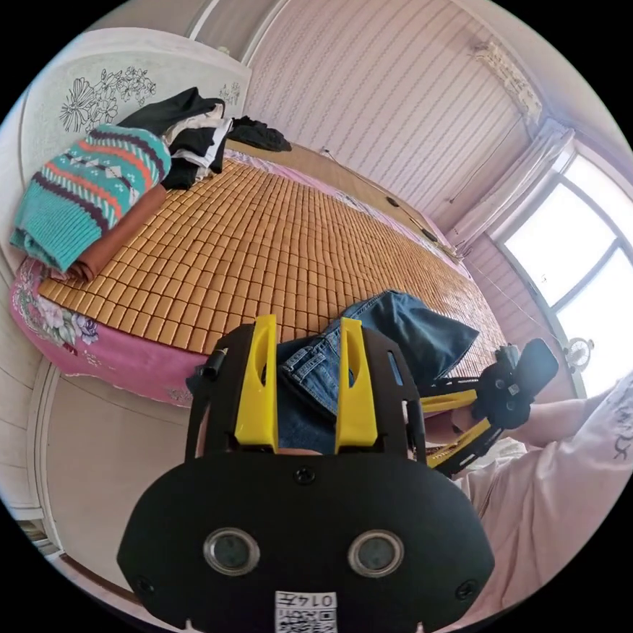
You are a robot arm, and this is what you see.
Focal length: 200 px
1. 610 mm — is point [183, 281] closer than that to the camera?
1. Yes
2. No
1
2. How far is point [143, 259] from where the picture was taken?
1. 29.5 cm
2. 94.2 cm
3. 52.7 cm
1
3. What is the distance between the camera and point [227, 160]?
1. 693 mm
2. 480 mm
1
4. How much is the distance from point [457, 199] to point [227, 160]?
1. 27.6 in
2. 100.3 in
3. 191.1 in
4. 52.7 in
2
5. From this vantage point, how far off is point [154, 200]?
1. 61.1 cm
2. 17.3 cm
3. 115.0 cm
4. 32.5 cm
4
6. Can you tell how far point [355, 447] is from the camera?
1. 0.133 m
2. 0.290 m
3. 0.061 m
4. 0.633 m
3
